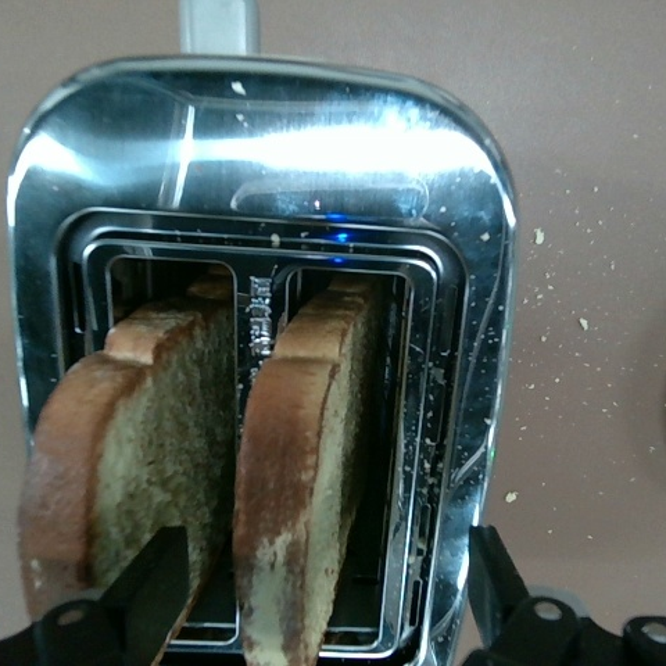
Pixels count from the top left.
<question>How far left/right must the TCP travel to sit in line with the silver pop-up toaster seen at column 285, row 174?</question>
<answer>0.4 in left</answer>
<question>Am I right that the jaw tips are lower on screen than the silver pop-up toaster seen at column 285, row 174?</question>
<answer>yep</answer>
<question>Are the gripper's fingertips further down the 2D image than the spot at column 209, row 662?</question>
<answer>nope</answer>
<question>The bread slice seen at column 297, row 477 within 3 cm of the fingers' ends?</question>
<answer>nope</answer>
